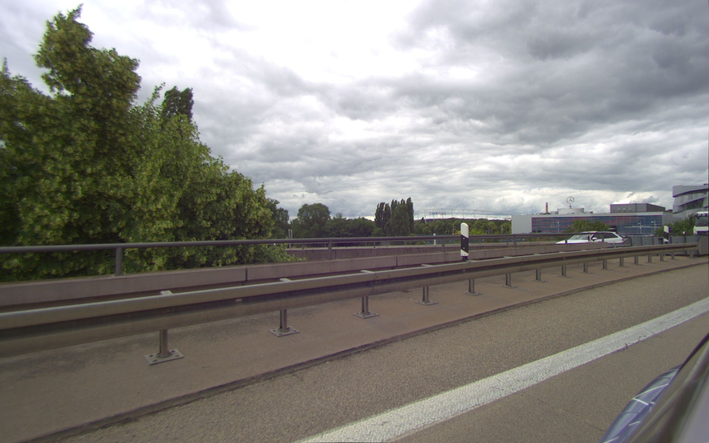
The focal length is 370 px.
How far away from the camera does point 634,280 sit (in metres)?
9.14

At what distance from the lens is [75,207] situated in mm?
6611

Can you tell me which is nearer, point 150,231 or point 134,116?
point 150,231

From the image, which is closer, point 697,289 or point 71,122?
point 71,122

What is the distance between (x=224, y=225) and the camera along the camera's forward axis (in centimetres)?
817

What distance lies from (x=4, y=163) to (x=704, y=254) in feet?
79.6

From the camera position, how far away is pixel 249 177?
29.3 ft

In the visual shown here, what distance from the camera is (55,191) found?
630 centimetres

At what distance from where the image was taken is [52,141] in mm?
6573

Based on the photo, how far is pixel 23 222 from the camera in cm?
607

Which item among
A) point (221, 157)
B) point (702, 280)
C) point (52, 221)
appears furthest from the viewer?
point (702, 280)

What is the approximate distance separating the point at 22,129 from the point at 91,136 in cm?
114

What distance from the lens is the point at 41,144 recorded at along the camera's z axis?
21.0ft

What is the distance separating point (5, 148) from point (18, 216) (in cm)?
126

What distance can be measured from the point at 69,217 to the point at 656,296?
1106 cm

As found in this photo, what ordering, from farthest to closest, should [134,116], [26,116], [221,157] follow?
[221,157]
[134,116]
[26,116]

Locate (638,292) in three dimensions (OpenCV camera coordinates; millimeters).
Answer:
(5992, 1500, 7603)

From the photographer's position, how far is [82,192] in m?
6.44

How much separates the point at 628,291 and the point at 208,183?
9.54 meters

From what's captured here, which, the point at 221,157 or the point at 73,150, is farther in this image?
the point at 221,157

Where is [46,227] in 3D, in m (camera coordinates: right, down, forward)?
(-5.03, 0.17, 6.08)

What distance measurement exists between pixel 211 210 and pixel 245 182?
3.55 feet

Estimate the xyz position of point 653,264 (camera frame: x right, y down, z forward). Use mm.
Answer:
(9968, 1486, 12030)
